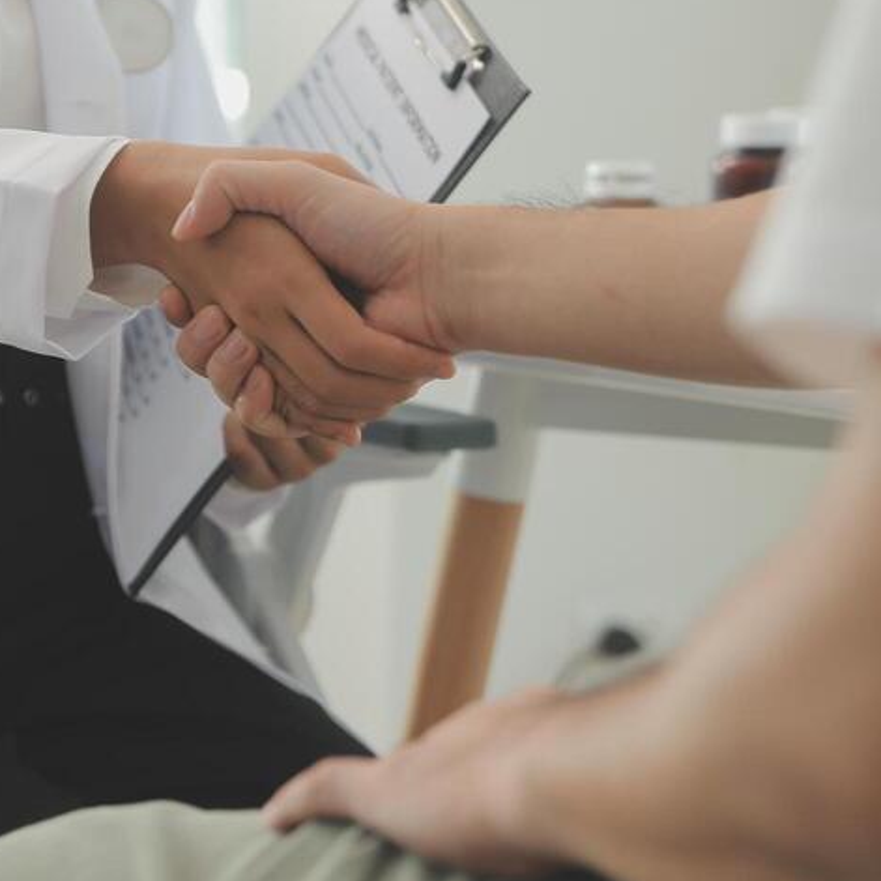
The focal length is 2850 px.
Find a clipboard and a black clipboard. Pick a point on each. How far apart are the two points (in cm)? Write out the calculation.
Clipboard: at (388, 129), depth ≈ 131.0 cm
Black clipboard: at (449, 68), depth ≈ 125.6 cm
Offset in the image plane ≈ 3.3 cm
Depth offset = 131.0 - 125.6 = 5.4 cm
Distance = √(offset in the image plane² + depth offset²) = √(3.3² + 5.4²) = 6.3 cm
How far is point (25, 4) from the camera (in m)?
1.49
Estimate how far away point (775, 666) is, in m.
0.76
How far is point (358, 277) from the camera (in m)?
1.27
